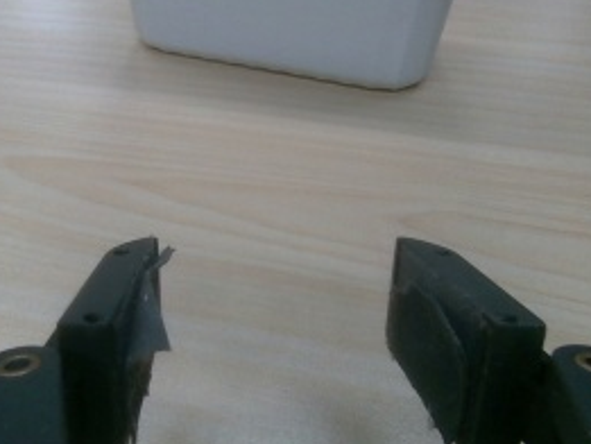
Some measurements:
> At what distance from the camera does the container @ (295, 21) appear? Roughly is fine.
214 mm.
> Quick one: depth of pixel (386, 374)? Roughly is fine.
133 mm.
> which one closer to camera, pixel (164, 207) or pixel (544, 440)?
Pixel (544, 440).
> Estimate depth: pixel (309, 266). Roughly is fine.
156 mm.
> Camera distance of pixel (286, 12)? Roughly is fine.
212 mm.
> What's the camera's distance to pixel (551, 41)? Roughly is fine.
276 mm.
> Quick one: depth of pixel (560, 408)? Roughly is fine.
66 mm.
